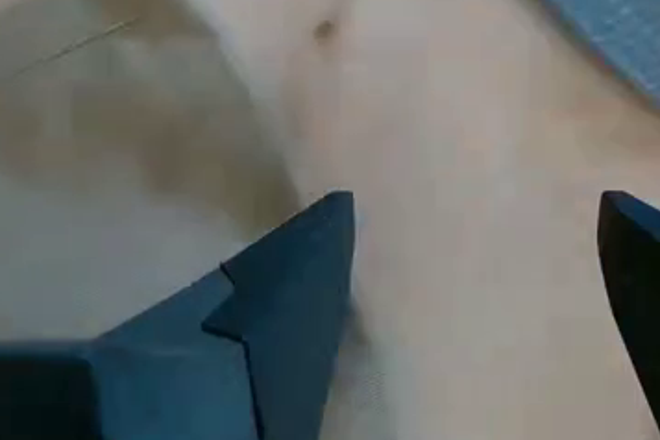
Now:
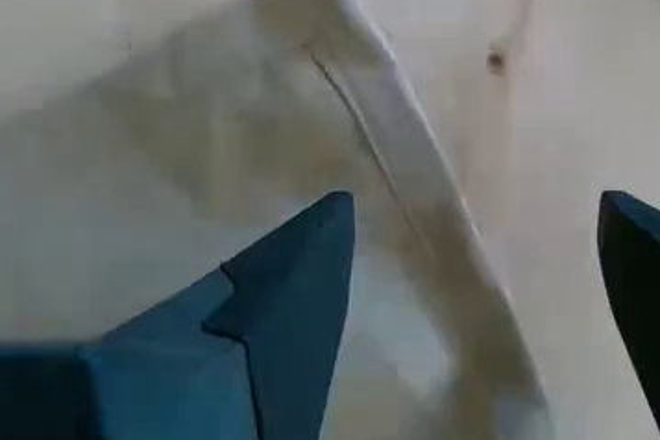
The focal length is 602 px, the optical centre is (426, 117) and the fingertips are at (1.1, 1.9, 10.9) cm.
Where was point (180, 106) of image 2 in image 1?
[8, 86]
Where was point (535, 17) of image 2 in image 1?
out of view
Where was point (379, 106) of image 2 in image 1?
[210, 80]
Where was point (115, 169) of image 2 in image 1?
out of view
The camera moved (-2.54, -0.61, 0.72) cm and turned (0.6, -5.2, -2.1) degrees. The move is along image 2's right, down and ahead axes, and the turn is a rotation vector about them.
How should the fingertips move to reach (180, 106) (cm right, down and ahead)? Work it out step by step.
Same point in image 1: (8, 86)
Lens distortion: small
Without the rotation = (8, 86) rotated by (-0.6, 5.2, 2.1) degrees = (86, 80)
Parallax in x = 86 - 180 = -94 px
Pixels from centre = 86 - 426 = -340 px
Depth = (focal length * move right - pixels from centre * move ahead) / parallax = (602 * (-2.54) - (-340) * 0.72) / (-94) = (-1529.08 - (-244.8)) / (-94) = -1284.28 / (-94) = 13.7 cm
Right of the camera = (x - centre x) * depth / focal length = (180 - 426) * 13.7 / 602 = -5.6 cm
Down from the camera = (y - centre y) * depth / focal length = (106 - 117) * 13.7 / 602 = -0.3 cm
From the fingertips = (right, down, depth) - fingertips = (-5.6, -0.3, 13.7) - (1.1, 1.9, 10.9) = (-6.7, -2.2, 2.8) cm
If I closed now, would that point be between the fingertips? no
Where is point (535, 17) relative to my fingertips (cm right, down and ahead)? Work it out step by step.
Same point in image 1: out of view, so can't triangulate
Estimated depth: about 13.1 cm
Right of the camera = (x - centre x) * depth / focal length = (535 - 426) * 13.1 / 602 = 2.4 cm
Down from the camera = (y - centre y) * depth / focal length = (17 - 117) * 13.1 / 602 = -2.2 cm
From the fingertips = (right, down, depth) - fingertips = (2.4, -2.2, 13.1) - (1.1, 1.9, 10.9) = (1.3, -4.1, 2.2) cm
If I closed now, would that point be between the fingertips? no
